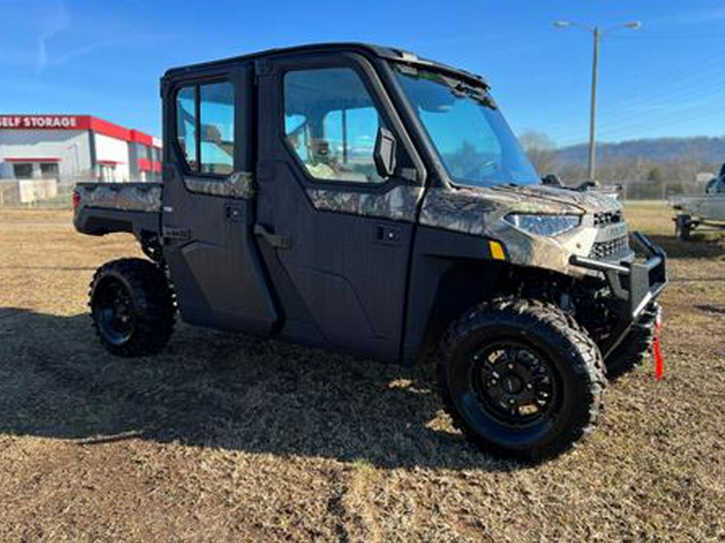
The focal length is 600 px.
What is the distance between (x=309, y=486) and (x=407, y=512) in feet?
1.88

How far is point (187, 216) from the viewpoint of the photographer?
4.77 m

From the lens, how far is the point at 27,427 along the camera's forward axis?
403 centimetres

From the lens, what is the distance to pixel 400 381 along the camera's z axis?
489 cm

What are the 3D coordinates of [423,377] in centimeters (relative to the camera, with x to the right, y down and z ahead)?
(51, 88, 499)

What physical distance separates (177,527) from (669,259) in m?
11.6

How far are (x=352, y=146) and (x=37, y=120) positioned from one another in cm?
6990

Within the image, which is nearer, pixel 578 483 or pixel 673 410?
pixel 578 483

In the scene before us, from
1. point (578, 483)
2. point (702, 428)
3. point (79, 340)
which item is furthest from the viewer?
point (79, 340)

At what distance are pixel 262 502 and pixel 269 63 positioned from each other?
2879 millimetres

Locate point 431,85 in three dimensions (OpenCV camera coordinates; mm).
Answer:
(466, -1261, 4075)

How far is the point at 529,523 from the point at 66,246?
1375cm

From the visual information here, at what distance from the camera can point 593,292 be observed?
12.7 feet

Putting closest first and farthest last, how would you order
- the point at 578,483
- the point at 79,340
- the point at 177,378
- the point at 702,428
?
the point at 578,483
the point at 702,428
the point at 177,378
the point at 79,340

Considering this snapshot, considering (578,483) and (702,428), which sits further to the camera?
(702,428)

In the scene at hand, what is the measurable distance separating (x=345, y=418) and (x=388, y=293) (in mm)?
989

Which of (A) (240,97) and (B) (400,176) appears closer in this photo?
(B) (400,176)

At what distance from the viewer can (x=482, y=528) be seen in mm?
2930

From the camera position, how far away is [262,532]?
290 cm

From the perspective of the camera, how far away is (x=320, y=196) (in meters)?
3.99

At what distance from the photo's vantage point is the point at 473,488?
3.29 metres

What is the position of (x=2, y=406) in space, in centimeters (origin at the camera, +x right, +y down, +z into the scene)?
(-265, 99, 439)

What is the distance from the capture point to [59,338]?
6133 millimetres
